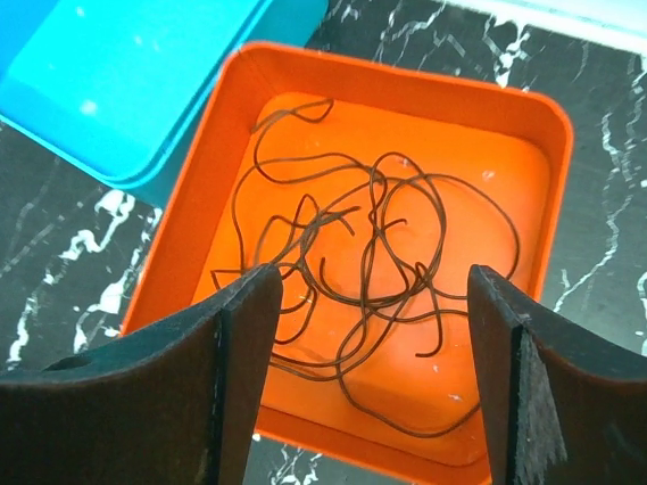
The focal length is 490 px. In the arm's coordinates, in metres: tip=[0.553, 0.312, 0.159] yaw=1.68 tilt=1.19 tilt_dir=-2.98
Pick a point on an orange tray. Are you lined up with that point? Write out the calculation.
Orange tray: at (484, 132)
Going straight down, the gripper lands at: (410, 319)
Error right in the picture ≈ 0.047 m
Error up in the picture ≈ 0.108 m
Picture right, in the arm's axes = (cos(yaw), sin(yaw)) = (cos(1.68), sin(1.68)) = (-0.109, 0.994)
Picture up, in the arm's axes = (-sin(yaw), cos(yaw)) = (-0.994, -0.109)
Move = error right × picture right + error up × picture up = 0.047 × (-0.109, 0.994) + 0.108 × (-0.994, -0.109) = (-0.112, 0.035) m
New position = tip + move = (0.553, 0.312) + (-0.112, 0.035) = (0.441, 0.347) m
Distance to move = √((-0.112)² + 0.035²) = 0.117 m
Lined up (within 0.02 m)? 0.117 ≥ 0.02, so no
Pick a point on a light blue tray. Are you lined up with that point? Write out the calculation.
Light blue tray: at (79, 32)
Going straight down, the gripper lands at: (410, 319)
Error right in the picture ≈ -0.230 m
Error up in the picture ≈ 0.202 m
Picture right, in the arm's axes = (cos(yaw), sin(yaw)) = (cos(1.68), sin(1.68)) = (-0.109, 0.994)
Picture up, in the arm's axes = (-sin(yaw), cos(yaw)) = (-0.994, -0.109)
Move = error right × picture right + error up × picture up = -0.230 × (-0.109, 0.994) + 0.202 × (-0.994, -0.109) = (-0.176, -0.251) m
New position = tip + move = (0.553, 0.312) + (-0.176, -0.251) = (0.377, 0.061) m
Distance to move = √((-0.176)² + (-0.251)²) = 0.307 m
Lined up (within 0.02 m)? 0.307 ≥ 0.02, so no
